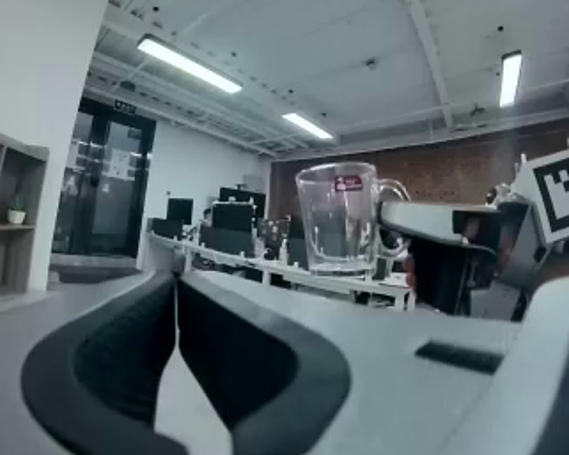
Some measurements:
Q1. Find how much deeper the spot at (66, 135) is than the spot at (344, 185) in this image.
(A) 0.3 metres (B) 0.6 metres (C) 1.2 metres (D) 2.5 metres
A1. (B)

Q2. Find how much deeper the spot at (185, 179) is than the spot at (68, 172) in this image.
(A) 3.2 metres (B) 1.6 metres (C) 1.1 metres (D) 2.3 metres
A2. (B)

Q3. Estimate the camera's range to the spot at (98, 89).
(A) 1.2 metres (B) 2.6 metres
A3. (B)

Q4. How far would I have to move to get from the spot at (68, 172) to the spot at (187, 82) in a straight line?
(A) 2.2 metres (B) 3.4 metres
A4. (A)

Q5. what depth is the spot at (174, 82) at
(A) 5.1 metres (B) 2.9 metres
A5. (B)

